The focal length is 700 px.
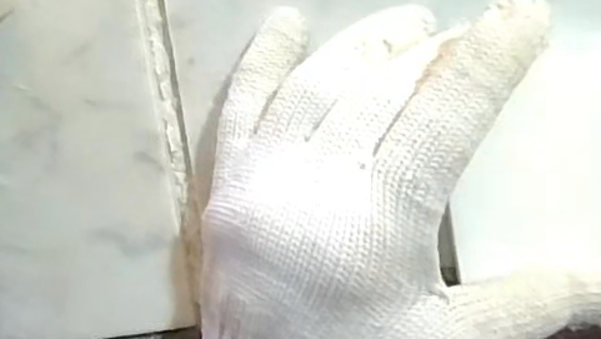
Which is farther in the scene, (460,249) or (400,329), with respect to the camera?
(460,249)

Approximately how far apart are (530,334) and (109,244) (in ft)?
0.477

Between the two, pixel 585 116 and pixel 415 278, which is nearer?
pixel 415 278

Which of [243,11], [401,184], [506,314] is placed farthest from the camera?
[243,11]

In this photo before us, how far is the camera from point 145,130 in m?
0.253

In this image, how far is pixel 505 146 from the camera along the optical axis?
9.54 inches

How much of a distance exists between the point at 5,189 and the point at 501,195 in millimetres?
179

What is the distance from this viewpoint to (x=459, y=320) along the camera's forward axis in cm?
21.7

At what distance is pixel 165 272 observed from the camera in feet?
0.839

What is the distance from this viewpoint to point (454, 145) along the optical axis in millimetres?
194

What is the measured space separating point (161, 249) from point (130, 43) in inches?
3.03

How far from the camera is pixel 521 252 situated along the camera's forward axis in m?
0.241

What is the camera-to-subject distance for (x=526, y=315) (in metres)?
0.222

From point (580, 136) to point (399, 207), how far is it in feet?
0.270

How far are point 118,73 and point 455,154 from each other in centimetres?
12.8

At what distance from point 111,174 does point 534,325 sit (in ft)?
0.494

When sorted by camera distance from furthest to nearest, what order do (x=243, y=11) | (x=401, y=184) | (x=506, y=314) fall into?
1. (x=243, y=11)
2. (x=506, y=314)
3. (x=401, y=184)

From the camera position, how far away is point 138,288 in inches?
10.08

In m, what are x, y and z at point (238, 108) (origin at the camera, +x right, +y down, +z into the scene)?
(-0.021, -0.021, 0.234)

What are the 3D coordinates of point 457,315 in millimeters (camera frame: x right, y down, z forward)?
(47, 44, 217)

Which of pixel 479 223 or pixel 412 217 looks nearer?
pixel 412 217

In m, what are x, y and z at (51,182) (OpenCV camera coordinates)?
(-0.093, 0.005, 0.255)

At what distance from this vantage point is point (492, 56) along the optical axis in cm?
19.4
